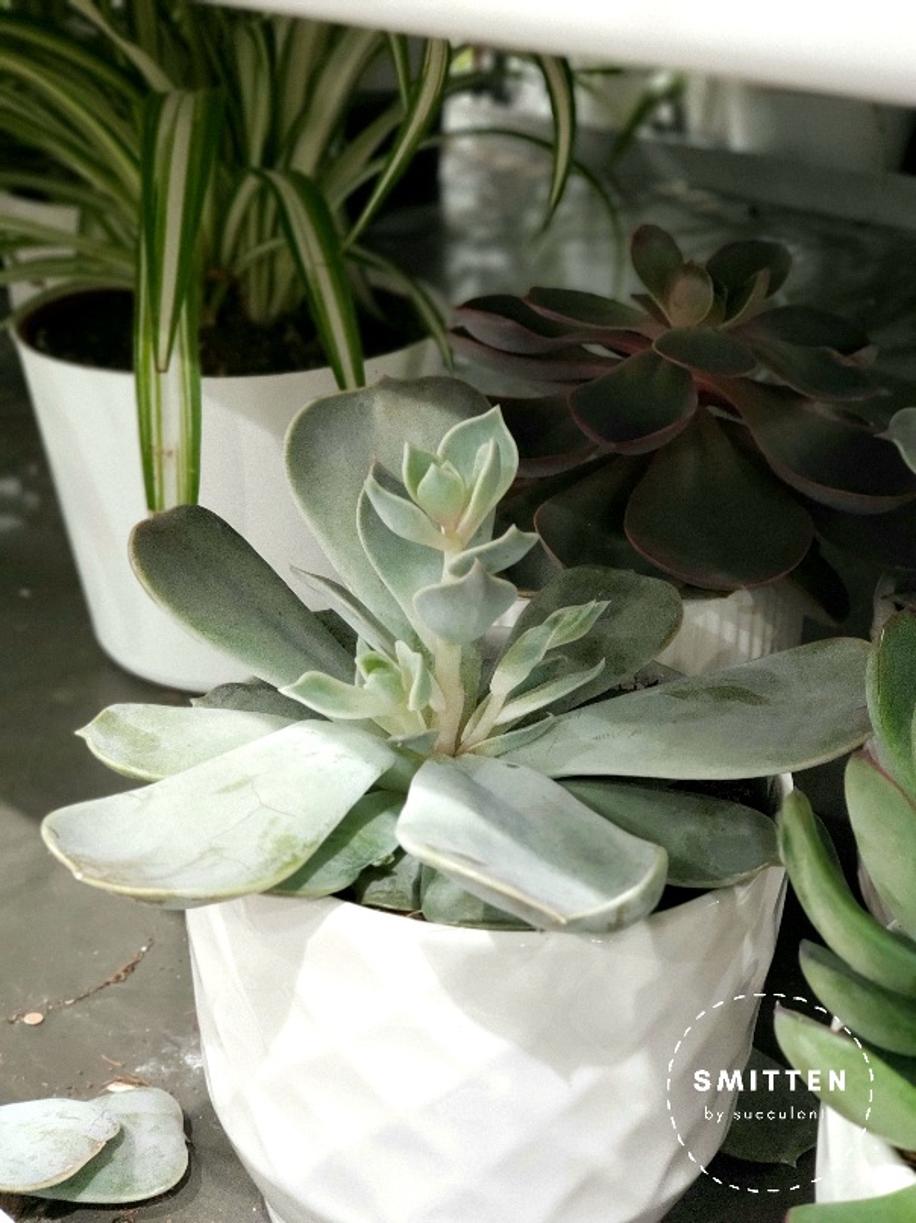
The scene depth at the white ceramic planter at 226,489 is 64.3 cm.
The estimated width of the succulent leaf at 528,845 is 2.5 cm.
Along the camera's viewing axis, the succulent leaf at 528,845 is 39.4 cm out.
The z-distance from the camera to the thick fleshy leaf at 718,719 is 43.3 cm.
For the white ceramic planter at 226,489, the width is 13.5 cm.
